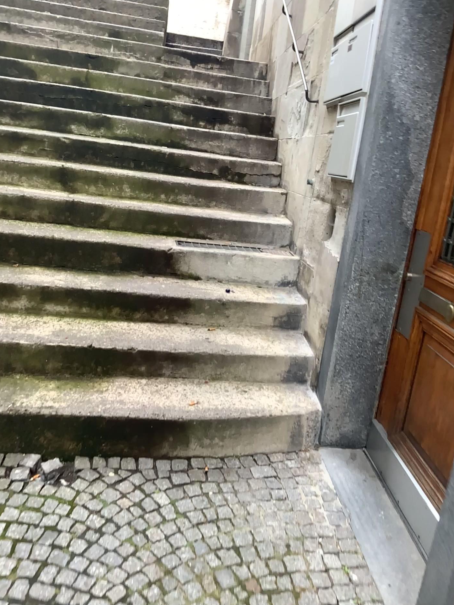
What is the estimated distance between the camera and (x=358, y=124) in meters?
2.04

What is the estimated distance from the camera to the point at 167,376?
2302mm

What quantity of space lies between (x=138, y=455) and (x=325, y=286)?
125 centimetres

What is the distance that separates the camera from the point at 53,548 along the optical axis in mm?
1576

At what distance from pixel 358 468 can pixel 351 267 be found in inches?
32.8

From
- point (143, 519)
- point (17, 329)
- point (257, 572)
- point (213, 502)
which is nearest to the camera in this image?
point (257, 572)

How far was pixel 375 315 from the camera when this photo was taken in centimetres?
215

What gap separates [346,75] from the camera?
215cm

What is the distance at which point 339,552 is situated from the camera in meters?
1.68

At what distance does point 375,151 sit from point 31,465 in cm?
176

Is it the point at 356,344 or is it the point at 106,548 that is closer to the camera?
the point at 106,548

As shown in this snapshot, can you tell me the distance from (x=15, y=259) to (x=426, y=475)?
2137 mm

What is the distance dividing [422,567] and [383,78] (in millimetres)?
1684

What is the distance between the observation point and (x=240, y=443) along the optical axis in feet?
7.07

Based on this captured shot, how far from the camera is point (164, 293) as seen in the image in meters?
2.59

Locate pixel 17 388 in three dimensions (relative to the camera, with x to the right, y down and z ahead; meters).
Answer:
(-0.84, 0.35, 2.07)

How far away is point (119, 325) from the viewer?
239cm

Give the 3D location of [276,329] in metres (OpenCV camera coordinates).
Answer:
(0.25, 0.14, 2.61)

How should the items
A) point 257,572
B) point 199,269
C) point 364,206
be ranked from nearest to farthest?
1. point 257,572
2. point 364,206
3. point 199,269

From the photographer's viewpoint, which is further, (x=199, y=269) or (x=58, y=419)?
(x=199, y=269)

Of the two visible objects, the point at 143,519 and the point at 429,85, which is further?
the point at 429,85

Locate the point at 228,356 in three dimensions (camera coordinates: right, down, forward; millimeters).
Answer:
(5, 254, 2413)

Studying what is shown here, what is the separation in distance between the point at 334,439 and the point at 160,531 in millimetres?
933
